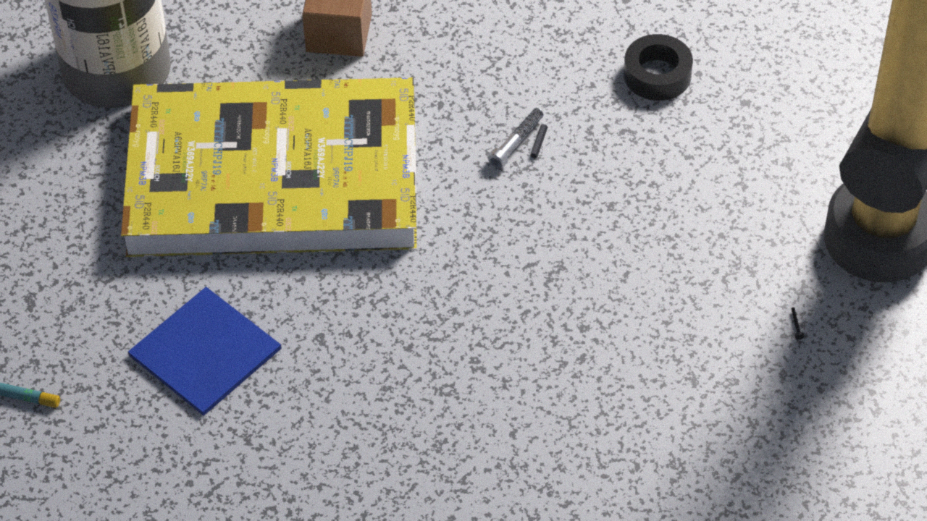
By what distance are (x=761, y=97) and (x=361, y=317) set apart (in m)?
0.377

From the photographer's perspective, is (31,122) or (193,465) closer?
(193,465)

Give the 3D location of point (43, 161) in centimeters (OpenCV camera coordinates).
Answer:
(-32.7, -7.8, 180.7)

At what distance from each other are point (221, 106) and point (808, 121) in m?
0.460

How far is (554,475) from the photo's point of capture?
5.341 feet

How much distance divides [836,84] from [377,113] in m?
0.367

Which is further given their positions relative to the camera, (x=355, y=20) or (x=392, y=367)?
(x=355, y=20)

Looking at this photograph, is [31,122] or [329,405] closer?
[329,405]

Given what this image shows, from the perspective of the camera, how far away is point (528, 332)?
1.702 m

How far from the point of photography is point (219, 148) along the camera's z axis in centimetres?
177.7

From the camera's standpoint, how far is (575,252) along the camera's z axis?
174.7 centimetres

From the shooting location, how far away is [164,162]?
177.0cm

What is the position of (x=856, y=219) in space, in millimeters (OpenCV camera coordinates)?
(290, -30, 1713)

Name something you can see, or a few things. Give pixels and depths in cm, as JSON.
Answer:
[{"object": "tile", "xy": [204, 350], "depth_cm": 168.9}]

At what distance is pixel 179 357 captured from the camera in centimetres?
168.6

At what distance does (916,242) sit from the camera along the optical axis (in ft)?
5.592

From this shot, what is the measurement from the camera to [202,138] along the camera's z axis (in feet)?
5.851

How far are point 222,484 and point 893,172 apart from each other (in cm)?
52.0
